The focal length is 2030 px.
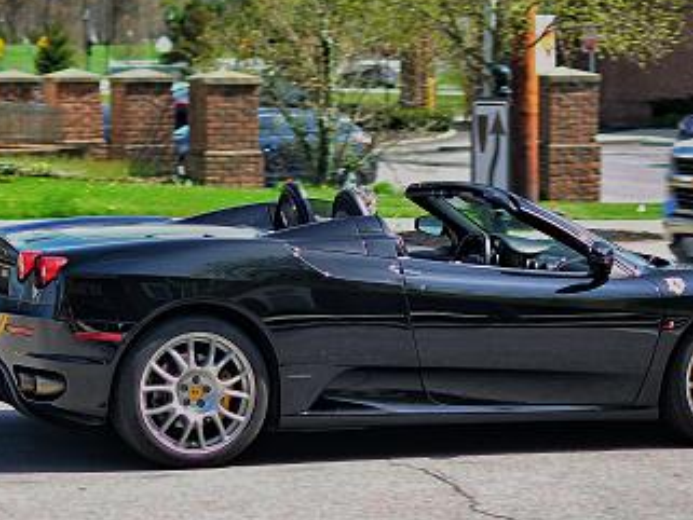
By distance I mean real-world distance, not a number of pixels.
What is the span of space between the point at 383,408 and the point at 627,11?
1237 centimetres

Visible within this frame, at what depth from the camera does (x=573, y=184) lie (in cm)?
2937

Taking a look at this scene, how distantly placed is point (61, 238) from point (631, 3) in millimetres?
12094

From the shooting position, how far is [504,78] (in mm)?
21367

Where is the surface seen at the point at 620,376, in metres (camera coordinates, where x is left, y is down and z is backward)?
(-1.32, 0.56, -9.81)

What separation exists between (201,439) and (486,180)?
361 inches

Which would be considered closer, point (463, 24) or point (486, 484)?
point (486, 484)

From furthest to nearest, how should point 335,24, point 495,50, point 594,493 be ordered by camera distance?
point 335,24
point 495,50
point 594,493

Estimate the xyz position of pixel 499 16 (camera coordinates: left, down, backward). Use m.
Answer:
(-1.46, -2.32, -19.30)

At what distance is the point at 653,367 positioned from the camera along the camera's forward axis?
9.86 meters

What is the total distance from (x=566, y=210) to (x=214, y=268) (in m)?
17.5

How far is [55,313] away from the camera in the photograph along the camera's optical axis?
8.88 meters

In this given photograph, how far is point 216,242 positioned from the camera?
918 centimetres

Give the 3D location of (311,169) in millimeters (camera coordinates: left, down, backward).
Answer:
(505, -1324, -29632)

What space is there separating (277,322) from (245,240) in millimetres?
416

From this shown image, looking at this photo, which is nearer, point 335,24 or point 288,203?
point 288,203

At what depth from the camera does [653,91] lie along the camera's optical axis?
60.9 m

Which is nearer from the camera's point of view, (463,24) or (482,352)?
(482,352)

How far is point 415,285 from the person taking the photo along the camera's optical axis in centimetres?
940

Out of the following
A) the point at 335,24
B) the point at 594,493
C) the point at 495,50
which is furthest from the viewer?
the point at 335,24

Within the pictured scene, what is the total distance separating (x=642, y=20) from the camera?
20987mm

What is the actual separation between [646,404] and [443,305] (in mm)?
1220

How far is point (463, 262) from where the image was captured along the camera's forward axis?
9795 mm
